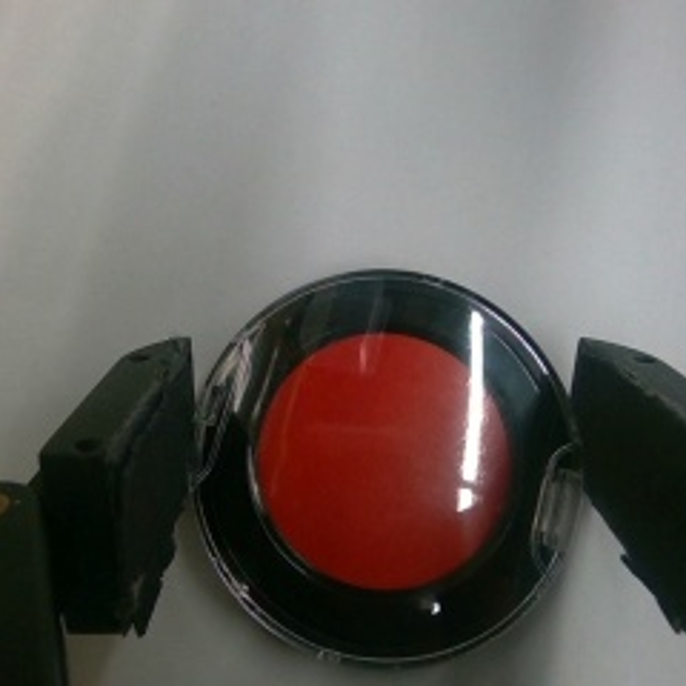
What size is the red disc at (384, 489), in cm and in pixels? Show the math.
Physical span ≈ 3.8 cm
Edge pixels: (384, 335), (384, 590)
Span in pixels = 590 − 335 = 255 px
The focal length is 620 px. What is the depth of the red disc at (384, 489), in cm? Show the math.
Distance from the camera = focal length × physical span / span in pixels = 620 × 3.8 / 255 = 9.2 cm
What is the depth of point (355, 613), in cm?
9.2
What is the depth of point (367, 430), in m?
0.10
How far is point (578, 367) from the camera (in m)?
0.09
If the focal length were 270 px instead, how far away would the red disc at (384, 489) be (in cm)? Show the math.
Distance from the camera = focal length × physical span / span in pixels = 270 × 3.8 / 255 = 4.0 cm
